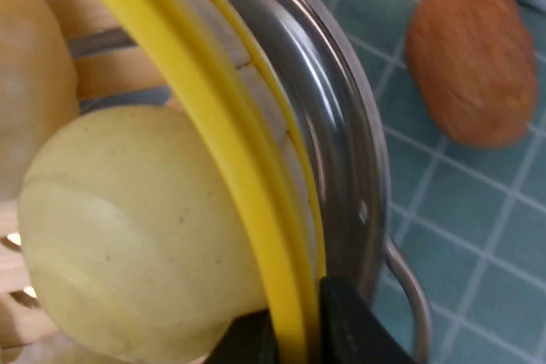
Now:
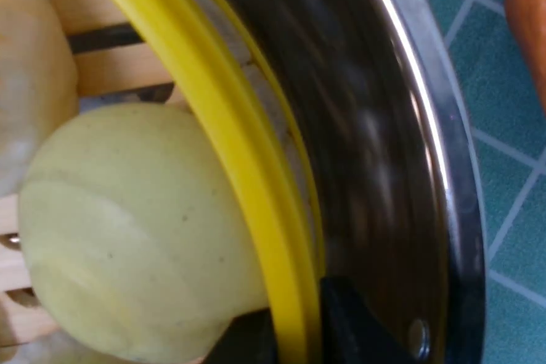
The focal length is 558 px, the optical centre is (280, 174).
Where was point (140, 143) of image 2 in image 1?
moved
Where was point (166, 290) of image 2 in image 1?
moved
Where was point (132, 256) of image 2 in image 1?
moved
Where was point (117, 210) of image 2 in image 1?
moved
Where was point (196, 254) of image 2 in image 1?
moved
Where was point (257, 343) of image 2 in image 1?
on the gripper
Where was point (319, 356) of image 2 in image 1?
on the gripper
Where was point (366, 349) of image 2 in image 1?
on the gripper
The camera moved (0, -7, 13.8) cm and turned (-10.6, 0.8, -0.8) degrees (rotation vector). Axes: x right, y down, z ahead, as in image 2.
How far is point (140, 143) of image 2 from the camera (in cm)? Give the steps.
In image 1: it moved, so can't triangulate
Estimated depth ≈ 9.8 cm
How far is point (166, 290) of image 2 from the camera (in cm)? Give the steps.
In image 1: it moved, so can't triangulate
Estimated depth ≈ 9.6 cm
